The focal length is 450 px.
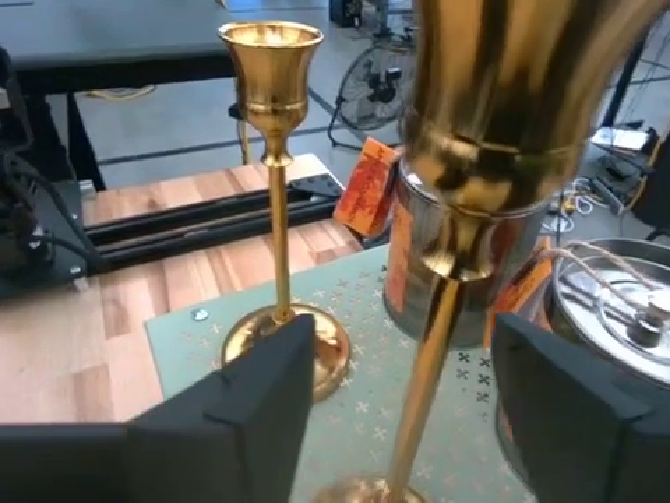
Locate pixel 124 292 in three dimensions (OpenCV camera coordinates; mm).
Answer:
(-221, 44, 491)

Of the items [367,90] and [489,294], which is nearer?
[489,294]

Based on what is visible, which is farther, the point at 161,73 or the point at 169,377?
the point at 161,73

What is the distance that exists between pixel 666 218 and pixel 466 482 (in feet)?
7.67

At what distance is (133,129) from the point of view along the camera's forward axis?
8.826 feet

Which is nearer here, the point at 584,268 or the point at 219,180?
the point at 584,268

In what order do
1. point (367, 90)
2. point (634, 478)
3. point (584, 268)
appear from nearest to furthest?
point (634, 478) < point (584, 268) < point (367, 90)

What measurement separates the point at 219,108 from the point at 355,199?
9.704ft

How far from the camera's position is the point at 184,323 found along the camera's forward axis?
0.26 meters

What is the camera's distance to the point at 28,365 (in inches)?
16.46

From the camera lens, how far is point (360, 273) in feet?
0.97

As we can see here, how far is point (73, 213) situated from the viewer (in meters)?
0.56

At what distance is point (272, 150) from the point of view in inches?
6.52

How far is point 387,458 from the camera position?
0.20 metres

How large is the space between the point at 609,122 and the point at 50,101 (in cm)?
308.4

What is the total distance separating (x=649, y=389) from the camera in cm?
6.5

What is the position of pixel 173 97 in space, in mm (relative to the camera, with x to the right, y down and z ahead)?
(-1069, -1029, 3090)

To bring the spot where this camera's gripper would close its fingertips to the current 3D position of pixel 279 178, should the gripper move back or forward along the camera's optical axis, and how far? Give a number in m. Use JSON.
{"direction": "forward", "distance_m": 0.066}

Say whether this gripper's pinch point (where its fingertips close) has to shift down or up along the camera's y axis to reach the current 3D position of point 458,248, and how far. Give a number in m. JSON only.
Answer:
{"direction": "up", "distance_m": 0.021}

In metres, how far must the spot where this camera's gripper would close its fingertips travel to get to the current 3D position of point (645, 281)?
0.11

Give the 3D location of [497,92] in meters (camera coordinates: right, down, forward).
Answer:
(0.025, -0.024, 0.067)

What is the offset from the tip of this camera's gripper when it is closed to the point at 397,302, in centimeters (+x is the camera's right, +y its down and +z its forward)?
(1.8, 0.9, 14.5)

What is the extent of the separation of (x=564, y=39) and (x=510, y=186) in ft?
0.08

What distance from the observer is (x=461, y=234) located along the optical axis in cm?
8.7

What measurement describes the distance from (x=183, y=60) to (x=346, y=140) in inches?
79.89

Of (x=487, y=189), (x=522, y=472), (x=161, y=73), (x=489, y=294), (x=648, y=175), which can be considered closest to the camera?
(x=487, y=189)

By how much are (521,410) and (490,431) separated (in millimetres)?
138
